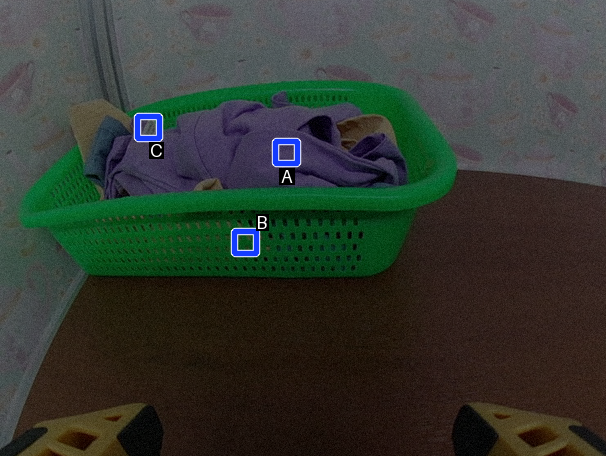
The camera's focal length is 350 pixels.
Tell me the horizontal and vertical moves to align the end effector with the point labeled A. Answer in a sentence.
For a straight-on approach to the point labeled A, shift the end effector 2cm to the left and 4cm up.
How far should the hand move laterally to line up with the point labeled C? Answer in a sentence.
The left/right gap between the gripper fingers and the point labeled C measures 16cm to the left.
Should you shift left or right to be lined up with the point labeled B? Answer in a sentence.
With respect to the fingers, the point labeled B is located on the left.
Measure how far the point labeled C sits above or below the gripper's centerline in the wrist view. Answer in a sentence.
In the end effector frame, the vertical misalignment between the approach axis and the point labeled C is 6cm up.
